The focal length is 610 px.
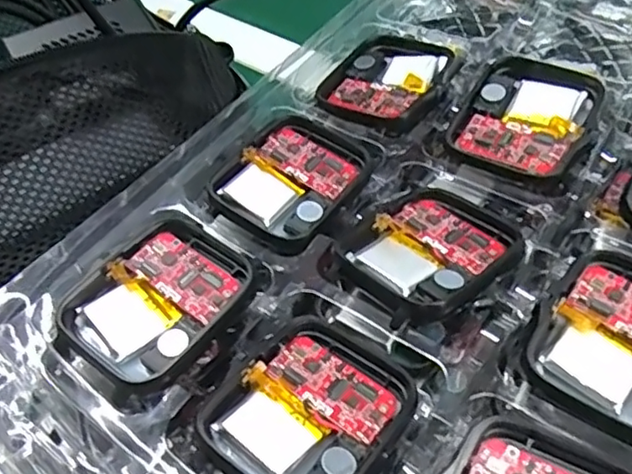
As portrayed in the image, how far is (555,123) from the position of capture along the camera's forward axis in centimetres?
18.4

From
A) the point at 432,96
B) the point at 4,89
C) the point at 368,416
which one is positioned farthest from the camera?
the point at 4,89

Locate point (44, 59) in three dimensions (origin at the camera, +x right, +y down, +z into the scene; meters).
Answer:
(-0.115, -0.075, 0.254)

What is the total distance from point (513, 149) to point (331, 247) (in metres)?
0.065

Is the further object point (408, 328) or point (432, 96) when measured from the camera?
point (432, 96)

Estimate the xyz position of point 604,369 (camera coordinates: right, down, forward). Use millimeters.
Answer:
(66, 30, 142)

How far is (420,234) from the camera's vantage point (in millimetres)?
168

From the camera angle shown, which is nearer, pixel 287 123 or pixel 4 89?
pixel 287 123

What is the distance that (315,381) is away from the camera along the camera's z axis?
0.142 m

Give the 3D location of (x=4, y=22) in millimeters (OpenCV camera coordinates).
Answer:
(-182, -126, 350)

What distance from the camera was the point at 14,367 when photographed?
14.7 centimetres

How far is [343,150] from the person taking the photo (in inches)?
7.51

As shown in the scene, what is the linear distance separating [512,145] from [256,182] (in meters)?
0.077

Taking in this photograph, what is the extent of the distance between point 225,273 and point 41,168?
0.144 metres

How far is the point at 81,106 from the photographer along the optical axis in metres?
0.265

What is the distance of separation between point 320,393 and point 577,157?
101mm

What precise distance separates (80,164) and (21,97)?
0.036m

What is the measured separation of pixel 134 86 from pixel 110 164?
0.037 metres

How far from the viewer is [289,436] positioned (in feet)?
0.436

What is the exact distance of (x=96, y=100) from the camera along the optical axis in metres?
0.267

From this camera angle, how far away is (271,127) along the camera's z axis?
0.192 m

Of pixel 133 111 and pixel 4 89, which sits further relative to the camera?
pixel 133 111

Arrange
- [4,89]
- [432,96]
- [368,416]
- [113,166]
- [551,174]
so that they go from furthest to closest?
[113,166], [4,89], [432,96], [551,174], [368,416]
